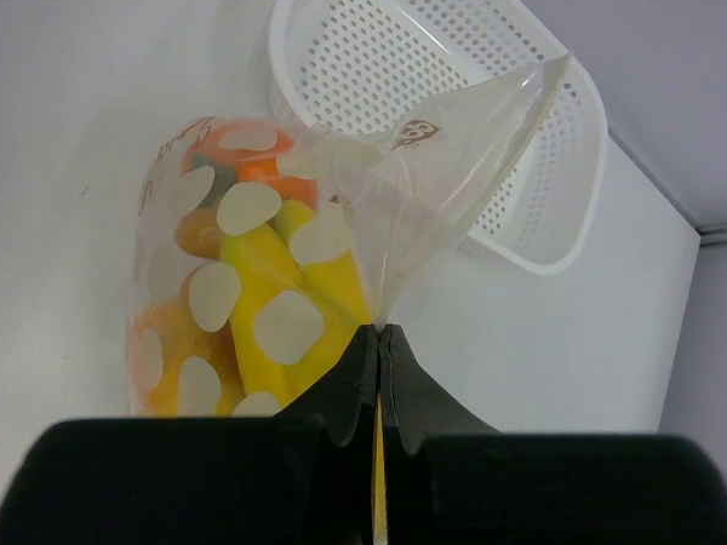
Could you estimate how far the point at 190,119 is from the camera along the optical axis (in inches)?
14.96

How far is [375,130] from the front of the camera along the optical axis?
1.506 feet

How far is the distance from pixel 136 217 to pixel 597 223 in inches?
21.67

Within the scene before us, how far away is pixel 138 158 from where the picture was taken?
360 mm

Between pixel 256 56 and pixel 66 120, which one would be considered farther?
pixel 256 56

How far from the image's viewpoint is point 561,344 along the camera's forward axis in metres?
0.57

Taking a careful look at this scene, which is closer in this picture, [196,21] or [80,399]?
[80,399]

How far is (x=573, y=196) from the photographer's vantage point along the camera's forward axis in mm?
501

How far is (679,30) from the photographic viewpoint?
0.50m

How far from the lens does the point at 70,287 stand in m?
0.33

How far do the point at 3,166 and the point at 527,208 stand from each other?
477mm

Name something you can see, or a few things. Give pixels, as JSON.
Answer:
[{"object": "clear zip-top bag", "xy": [262, 288]}]

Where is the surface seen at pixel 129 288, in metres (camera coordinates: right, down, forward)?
(-0.172, 0.012, 0.350)

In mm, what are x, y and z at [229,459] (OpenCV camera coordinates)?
(-9, 13, 33)

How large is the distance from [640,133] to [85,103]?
66.3 cm

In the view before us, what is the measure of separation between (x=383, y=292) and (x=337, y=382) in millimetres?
53

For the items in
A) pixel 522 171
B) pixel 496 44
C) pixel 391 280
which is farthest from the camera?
pixel 522 171

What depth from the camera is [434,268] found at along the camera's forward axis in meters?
0.48
